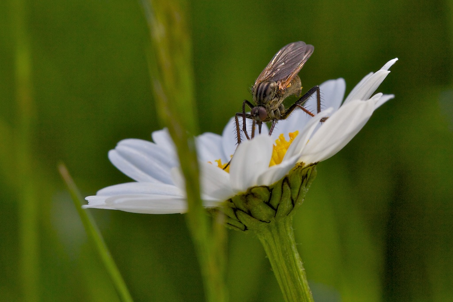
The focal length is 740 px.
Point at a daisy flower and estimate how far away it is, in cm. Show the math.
Location: (244, 158)
Edge pixels: (86, 205), (391, 97)
Size in pixels = √((391 - 86)² + (205 - 97)²) = 324 px
Actual size ≈ 2.8 cm
Distance = focal length × actual size / size in pixels = 740 × 2.8 / 324 = 6.4 cm
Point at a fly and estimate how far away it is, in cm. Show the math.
Location: (278, 89)
Edge pixels: (239, 143), (308, 44)
Size in pixels = √((308 - 239)² + (143 - 44)²) = 121 px
Actual size ≈ 1.3 cm
Distance = focal length × actual size / size in pixels = 740 × 1.3 / 121 = 8.0 cm
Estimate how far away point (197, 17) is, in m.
0.108
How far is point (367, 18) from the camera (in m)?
0.102
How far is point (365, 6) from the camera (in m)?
0.101
